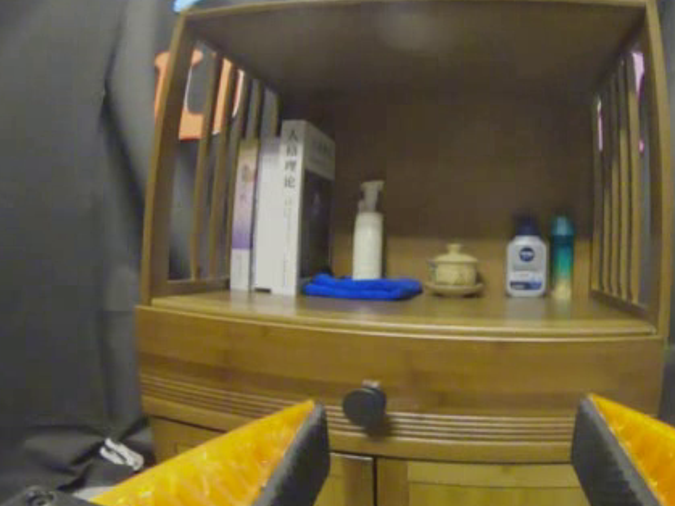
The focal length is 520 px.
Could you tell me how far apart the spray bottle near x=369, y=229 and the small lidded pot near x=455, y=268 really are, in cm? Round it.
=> Around 15 centimetres.
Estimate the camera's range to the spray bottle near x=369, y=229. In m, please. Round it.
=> The depth is 0.79 metres.
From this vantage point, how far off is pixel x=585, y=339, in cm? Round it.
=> The camera is 42 centimetres from pixel x=585, y=339.
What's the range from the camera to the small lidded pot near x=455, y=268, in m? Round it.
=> It's about 0.73 metres away.
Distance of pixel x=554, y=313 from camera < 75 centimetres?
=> Yes.
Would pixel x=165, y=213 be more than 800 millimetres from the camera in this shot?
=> No.
